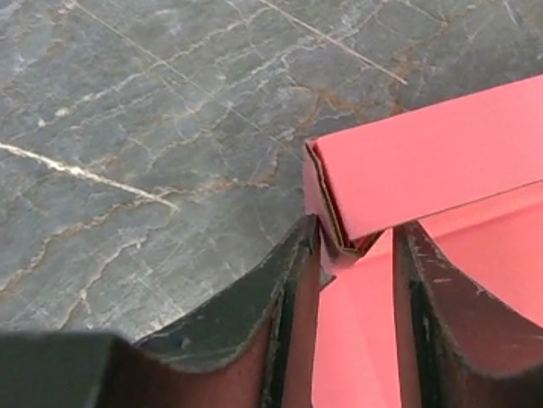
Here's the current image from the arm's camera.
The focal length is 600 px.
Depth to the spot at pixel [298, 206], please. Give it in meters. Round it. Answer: Approximately 0.20m.
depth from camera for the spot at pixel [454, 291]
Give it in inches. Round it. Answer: Approximately 4in.
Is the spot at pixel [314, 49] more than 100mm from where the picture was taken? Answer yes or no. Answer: Yes.
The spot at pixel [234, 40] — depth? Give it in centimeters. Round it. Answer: Approximately 21cm.
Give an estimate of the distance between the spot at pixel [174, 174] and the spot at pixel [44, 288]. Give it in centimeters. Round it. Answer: Approximately 5cm.
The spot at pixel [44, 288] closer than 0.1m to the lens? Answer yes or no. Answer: No.
